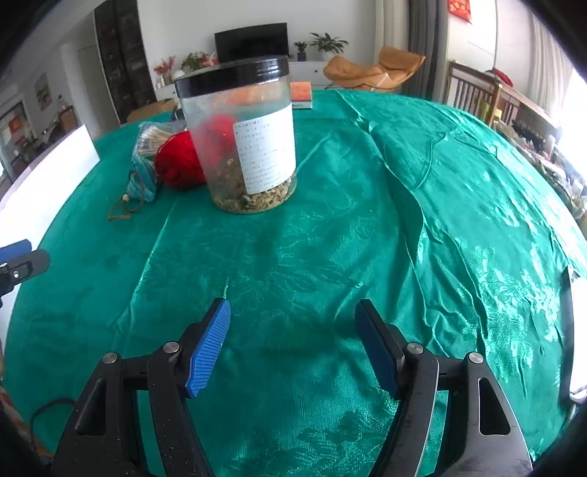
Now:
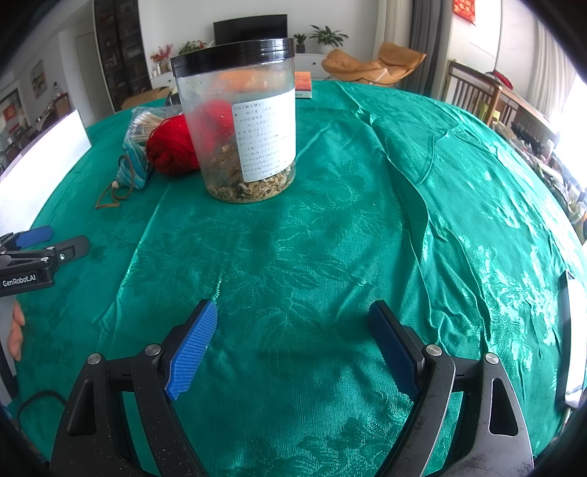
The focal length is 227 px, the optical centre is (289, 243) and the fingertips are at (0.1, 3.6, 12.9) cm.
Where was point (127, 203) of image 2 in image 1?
[138, 215]
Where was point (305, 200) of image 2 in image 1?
[305, 209]
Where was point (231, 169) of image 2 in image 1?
[235, 182]
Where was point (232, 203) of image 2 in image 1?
[237, 213]
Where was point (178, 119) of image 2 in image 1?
[183, 135]
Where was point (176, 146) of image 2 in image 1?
[183, 162]
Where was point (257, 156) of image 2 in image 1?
[259, 170]
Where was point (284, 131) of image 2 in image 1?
[283, 145]
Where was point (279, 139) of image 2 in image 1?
[278, 153]
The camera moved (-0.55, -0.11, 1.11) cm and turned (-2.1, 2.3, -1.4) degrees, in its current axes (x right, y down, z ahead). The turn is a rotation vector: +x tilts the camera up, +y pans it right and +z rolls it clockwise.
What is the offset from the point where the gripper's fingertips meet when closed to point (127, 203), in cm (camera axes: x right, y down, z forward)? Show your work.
Match in image 1: (138, 215)
Lens distortion: too large to triangulate
Depth ~ 18.2 cm
Right of the camera ~ -16.2 cm
Down from the camera ~ -3.9 cm
Offset = (right, down, depth) - fingertips = (-16.2, -3.9, 18.2) - (0.1, 3.6, 12.9) = (-16.3, -7.5, 5.3) cm
Between the fingers? no
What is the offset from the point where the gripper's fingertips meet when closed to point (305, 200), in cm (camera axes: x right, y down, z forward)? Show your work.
Match in image 1: (305, 209)
Lens distortion: small
Corrected for the turn = (305, 209) rotated by (2.1, -2.3, 1.4) degrees = (297, 201)
Shift in x = 297 - 305 = -8 px, too small to triangulate
Depth ~ 17.3 cm
Right of the camera = (x - centre x) * depth / focal length = (305 - 289) * 17.3 / 227 = 1.2 cm
Down from the camera = (y - centre y) * depth / focal length = (200 - 243) * 17.3 / 227 = -3.3 cm
Offset = (right, down, depth) - fingertips = (1.2, -3.3, 17.3) - (0.1, 3.6, 12.9) = (1.1, -6.9, 4.4) cm
Between the fingers? no
